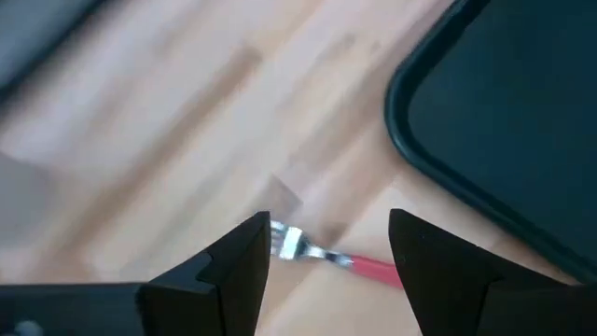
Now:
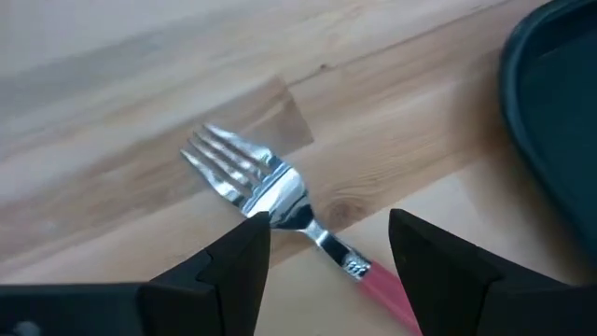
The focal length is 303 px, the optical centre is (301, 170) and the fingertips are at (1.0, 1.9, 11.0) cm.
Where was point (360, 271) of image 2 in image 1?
[350, 263]
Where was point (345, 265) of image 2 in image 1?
[340, 262]
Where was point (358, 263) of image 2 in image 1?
[347, 259]
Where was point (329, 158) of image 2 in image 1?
[314, 207]
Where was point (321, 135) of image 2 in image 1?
[305, 197]
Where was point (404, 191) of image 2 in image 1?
[364, 208]
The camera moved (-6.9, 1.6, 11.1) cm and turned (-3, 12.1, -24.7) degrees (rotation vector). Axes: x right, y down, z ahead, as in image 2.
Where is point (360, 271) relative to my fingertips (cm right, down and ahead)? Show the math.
Same point in image 1: (350, 263)
Lens distortion: small
Without the rotation = (350, 263) rotated by (3, -12.1, 24.7) degrees = (248, 245)
Parallax in x = 248 - 360 = -112 px
Pixels from centre = 248 - 301 = -53 px
Depth = (focal length * move right - pixels from centre * move ahead) / parallax = (303 * (-6.9) - (-53) * 11.1) / (-112) = (-2090.7 - (-588.3)) / (-112) = -1502.4 / (-112) = 13.4 cm
Right of the camera = (x - centre x) * depth / focal length = (360 - 301) * 13.4 / 303 = 2.6 cm
Down from the camera = (y - centre y) * depth / focal length = (271 - 170) * 13.4 / 303 = 4.5 cm
Offset = (right, down, depth) - fingertips = (2.6, 4.5, 13.4) - (1.0, 1.9, 11.0) = (1.6, 2.6, 2.4) cm
Between the fingers? no
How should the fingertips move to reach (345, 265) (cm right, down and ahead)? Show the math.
Same point in image 1: (340, 262)
Lens distortion: small
Without the rotation = (340, 262) rotated by (3, -12.1, 24.7) degrees = (239, 240)
Parallax in x = 239 - 345 = -106 px
Pixels from centre = 239 - 301 = -62 px
Depth = (focal length * move right - pixels from centre * move ahead) / parallax = (303 * (-6.9) - (-62) * 11.1) / (-106) = (-2090.7 - (-688.2)) / (-106) = -1402.5 / (-106) = 13.2 cm
Right of the camera = (x - centre x) * depth / focal length = (345 - 301) * 13.2 / 303 = 1.9 cm
Down from the camera = (y - centre y) * depth / focal length = (265 - 170) * 13.2 / 303 = 4.1 cm
Offset = (right, down, depth) - fingertips = (1.9, 4.1, 13.2) - (1.0, 1.9, 11.0) = (0.9, 2.2, 2.2) cm
Between the fingers? no
